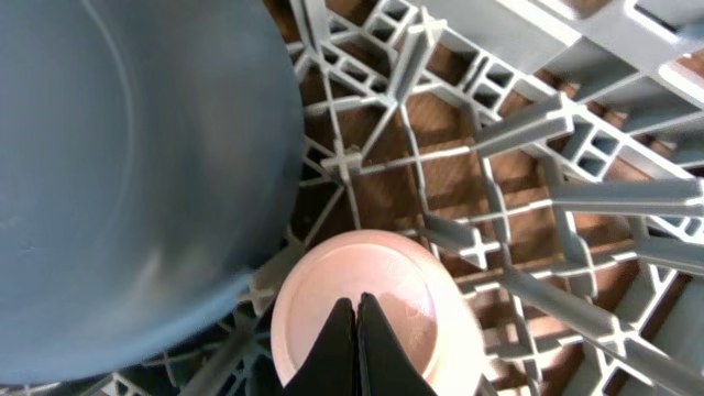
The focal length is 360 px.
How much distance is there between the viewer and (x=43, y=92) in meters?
0.11

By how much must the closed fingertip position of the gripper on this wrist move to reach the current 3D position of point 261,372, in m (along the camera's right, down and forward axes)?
(-0.047, 0.061, 0.098)

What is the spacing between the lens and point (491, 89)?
19.4 cm

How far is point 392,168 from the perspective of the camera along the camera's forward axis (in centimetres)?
20.8

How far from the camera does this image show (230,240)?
13.3 cm

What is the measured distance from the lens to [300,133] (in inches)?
5.90

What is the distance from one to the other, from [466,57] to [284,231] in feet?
0.47

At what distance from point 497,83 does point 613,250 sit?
11.3 cm

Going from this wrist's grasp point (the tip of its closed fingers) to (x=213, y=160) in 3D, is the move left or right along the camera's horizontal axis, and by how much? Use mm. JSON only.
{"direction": "left", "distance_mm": 46}

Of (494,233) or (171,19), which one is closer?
(171,19)

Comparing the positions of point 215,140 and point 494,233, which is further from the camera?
point 494,233

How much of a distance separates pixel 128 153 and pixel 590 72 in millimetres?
215

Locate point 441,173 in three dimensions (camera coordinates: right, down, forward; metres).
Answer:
(0.054, -0.013, 0.208)

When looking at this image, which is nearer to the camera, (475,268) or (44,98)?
(44,98)

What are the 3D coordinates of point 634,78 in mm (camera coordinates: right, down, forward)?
(125, -52, 155)

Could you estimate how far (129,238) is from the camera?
4.60 inches

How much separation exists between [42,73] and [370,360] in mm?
130

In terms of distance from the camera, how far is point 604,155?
188 mm

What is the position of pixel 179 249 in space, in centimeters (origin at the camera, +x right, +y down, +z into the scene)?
(-5.9, 1.8, 12.4)

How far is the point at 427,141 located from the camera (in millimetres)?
208

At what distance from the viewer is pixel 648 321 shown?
203mm

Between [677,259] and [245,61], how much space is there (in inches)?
8.45

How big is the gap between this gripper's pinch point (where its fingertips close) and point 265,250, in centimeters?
6.5

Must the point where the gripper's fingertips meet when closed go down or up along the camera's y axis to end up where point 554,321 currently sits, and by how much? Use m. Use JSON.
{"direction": "down", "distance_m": 0.036}

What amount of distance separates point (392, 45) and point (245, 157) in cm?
11.2
